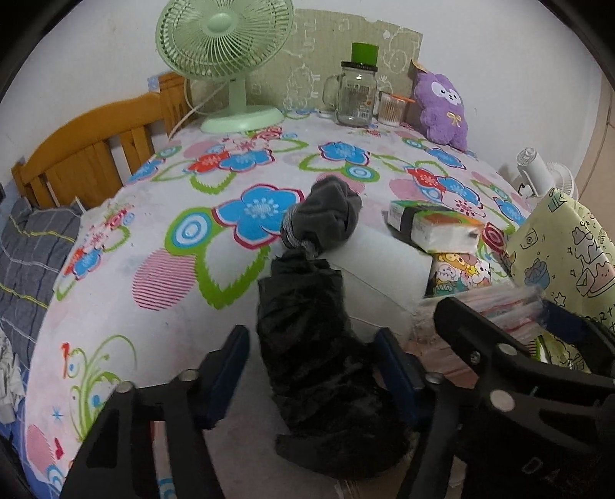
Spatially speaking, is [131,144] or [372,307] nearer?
[372,307]

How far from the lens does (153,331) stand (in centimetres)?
12.5

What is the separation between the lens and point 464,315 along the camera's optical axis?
81 millimetres

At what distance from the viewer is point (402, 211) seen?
0.178 m

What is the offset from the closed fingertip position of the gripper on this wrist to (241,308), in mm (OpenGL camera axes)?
(-42, 10, -13)

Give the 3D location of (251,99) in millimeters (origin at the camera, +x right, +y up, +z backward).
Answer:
(-142, 409, -455)

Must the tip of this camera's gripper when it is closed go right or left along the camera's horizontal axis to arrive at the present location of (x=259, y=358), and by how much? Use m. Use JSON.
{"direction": "left", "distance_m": 0.028}

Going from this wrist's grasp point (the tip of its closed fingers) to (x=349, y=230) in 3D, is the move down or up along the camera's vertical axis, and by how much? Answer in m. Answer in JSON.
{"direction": "up", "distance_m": 0.058}

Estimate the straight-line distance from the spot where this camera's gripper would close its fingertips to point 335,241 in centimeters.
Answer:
5.4

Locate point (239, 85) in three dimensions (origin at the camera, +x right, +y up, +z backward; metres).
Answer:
(-0.134, 0.348, -0.336)

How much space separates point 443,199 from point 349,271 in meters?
0.205

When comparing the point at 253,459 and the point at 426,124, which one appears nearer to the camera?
the point at 253,459

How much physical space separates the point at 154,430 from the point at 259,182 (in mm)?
239

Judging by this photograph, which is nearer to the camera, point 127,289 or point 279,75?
point 127,289

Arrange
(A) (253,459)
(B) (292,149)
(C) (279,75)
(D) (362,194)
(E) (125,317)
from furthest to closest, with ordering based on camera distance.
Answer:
1. (C) (279,75)
2. (B) (292,149)
3. (D) (362,194)
4. (E) (125,317)
5. (A) (253,459)

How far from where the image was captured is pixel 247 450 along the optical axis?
0.292ft

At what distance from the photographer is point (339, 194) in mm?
139

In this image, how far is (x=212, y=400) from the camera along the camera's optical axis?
63 mm

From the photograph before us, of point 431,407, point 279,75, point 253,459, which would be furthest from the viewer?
point 279,75

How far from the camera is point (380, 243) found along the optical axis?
151 millimetres

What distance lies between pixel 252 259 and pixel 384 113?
1.622 ft

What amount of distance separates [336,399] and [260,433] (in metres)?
0.048

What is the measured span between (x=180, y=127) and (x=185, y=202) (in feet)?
1.327

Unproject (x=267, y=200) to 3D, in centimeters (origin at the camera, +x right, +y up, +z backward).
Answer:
(-4.1, 6.5, -21.7)

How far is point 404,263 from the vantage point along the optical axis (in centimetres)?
14.2

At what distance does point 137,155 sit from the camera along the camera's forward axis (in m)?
0.471

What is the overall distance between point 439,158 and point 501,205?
0.471 feet
